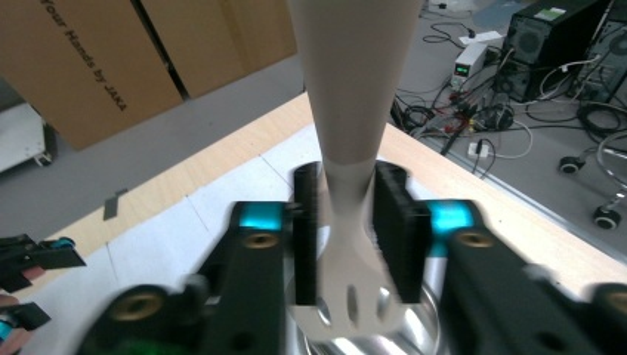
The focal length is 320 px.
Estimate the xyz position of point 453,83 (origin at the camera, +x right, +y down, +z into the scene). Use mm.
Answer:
(679, -454, 1559)

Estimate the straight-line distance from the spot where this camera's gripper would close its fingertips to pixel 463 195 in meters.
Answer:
0.373

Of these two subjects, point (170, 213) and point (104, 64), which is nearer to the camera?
point (170, 213)

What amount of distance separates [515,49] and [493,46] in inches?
15.38

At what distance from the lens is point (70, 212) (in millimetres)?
1464

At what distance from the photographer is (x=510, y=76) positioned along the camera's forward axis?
4.702 ft

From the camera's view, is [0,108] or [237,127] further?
[0,108]

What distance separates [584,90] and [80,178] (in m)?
2.379

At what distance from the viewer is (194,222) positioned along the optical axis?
1.477ft

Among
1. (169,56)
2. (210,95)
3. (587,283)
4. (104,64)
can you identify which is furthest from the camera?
(210,95)

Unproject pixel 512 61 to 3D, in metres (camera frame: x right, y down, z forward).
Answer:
(0.872, -0.507, 1.400)

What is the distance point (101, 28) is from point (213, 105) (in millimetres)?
626

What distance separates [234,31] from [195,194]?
1624 mm

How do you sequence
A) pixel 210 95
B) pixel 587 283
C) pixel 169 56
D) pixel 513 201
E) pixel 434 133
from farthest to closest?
pixel 210 95
pixel 169 56
pixel 434 133
pixel 513 201
pixel 587 283

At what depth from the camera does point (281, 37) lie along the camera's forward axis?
2.029m

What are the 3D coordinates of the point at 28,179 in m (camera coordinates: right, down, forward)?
(-1.492, 0.016, 1.669)

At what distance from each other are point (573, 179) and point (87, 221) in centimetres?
146.8

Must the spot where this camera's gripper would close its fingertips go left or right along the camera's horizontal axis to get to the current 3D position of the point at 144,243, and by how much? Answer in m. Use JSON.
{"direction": "left", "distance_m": 0.242}

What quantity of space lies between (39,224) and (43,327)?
140.5 cm

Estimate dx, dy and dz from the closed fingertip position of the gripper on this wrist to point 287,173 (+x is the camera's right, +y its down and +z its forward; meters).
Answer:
(-0.048, -0.011, 0.373)

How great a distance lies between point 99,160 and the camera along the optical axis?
1.682 m

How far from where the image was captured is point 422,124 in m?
1.491

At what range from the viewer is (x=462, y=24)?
6.774ft

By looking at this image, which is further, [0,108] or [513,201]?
[0,108]

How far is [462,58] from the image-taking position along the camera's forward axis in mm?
1508

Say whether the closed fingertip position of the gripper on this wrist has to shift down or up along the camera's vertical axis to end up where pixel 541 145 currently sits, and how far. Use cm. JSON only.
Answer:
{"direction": "up", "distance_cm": 13.2}

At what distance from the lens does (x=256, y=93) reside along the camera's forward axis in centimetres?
188.8
